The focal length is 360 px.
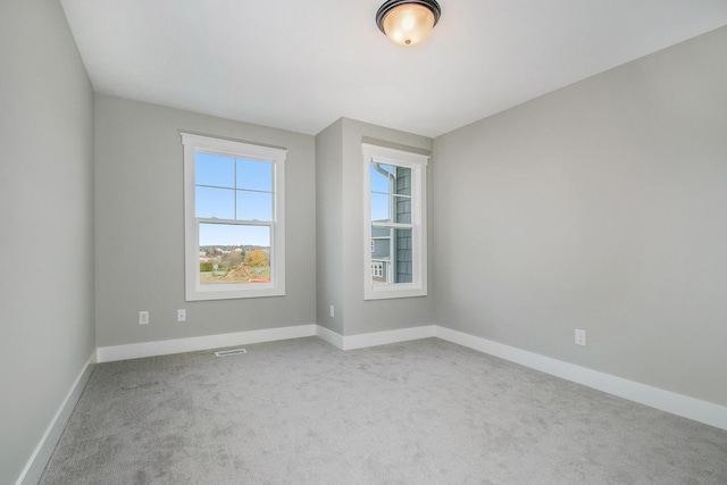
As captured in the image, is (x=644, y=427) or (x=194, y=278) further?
(x=194, y=278)

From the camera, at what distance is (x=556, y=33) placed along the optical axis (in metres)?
2.37

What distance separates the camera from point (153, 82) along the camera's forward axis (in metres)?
3.09

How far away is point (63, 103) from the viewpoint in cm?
220

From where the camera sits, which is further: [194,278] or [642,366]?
[194,278]

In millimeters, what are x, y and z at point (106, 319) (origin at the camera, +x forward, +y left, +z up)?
(3336, 2361, -709)

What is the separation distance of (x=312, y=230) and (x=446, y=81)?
227 cm

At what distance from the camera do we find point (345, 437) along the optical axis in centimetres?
206

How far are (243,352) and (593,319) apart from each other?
3166 millimetres

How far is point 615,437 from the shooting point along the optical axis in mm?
2068

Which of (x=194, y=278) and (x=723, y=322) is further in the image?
(x=194, y=278)

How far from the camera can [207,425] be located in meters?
2.18

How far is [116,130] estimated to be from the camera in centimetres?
339

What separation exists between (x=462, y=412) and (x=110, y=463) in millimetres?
1981

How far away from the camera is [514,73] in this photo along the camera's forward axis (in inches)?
114

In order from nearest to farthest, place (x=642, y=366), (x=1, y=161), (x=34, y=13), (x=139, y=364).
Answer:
(x=1, y=161), (x=34, y=13), (x=642, y=366), (x=139, y=364)

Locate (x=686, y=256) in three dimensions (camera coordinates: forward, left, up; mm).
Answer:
(2383, -2118, -89)

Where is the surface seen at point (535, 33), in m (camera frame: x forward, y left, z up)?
(2.37, -1.12, 1.36)

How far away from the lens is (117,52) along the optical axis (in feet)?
8.68

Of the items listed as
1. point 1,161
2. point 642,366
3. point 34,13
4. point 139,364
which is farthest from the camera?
point 139,364

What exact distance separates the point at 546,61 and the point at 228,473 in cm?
331

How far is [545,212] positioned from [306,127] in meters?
2.70

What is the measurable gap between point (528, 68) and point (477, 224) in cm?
161
